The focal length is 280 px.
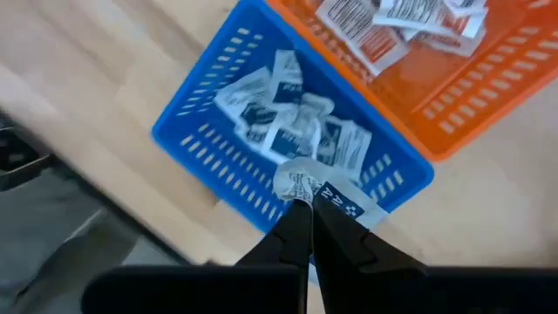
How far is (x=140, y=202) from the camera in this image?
11.27 inches

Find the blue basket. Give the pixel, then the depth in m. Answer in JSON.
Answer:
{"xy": [196, 131], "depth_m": 0.219}

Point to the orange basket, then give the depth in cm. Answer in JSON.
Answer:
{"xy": [488, 78], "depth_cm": 17.2}

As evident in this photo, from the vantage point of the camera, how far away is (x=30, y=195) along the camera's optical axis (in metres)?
0.29

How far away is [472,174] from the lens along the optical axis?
0.22 metres

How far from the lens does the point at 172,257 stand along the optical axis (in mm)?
309

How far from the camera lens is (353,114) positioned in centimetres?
21.5

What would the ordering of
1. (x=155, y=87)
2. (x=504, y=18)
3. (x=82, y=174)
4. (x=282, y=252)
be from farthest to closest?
(x=82, y=174)
(x=155, y=87)
(x=504, y=18)
(x=282, y=252)

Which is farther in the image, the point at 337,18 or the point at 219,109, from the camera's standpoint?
the point at 219,109

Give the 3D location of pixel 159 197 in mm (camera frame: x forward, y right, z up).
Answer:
(280, -120, -38)

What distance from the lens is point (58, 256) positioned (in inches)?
12.43

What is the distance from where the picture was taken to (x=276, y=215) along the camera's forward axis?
220 millimetres

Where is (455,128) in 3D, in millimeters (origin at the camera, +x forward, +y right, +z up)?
(169, 105, 18)

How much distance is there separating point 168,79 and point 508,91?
23.3 centimetres

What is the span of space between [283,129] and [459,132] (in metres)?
0.11

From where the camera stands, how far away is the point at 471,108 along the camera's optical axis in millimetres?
168

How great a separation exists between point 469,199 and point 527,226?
53mm

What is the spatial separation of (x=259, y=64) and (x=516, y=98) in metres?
0.16

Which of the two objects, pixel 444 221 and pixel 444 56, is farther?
pixel 444 221
